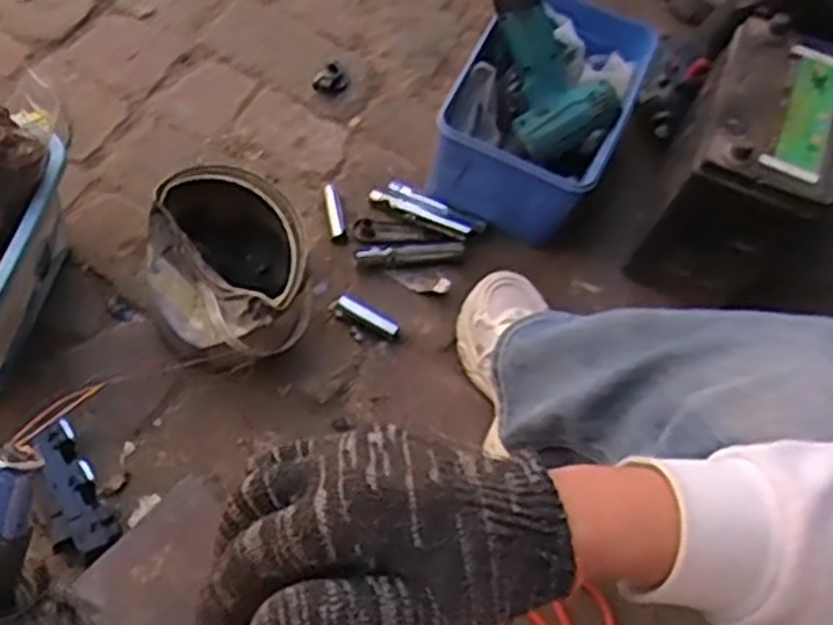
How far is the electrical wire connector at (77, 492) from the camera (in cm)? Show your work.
Edges: (35, 436), (98, 557)
Real size: about 12.8 cm
Size in the image = sqrt((98 - 35)^2 + (557 - 436)^2) = 136 px
Focal length: about 850 px
Depth = focal length * real size / size in the image = 850 * 12.8 / 136 = 80.0 cm
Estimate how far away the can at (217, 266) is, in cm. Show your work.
Edges: (226, 164), (226, 368)
Real size: about 20.5 cm
Size in the image = 368 - 164 = 204 px
Depth = focal length * real size / size in the image = 850 * 20.5 / 204 = 85.4 cm
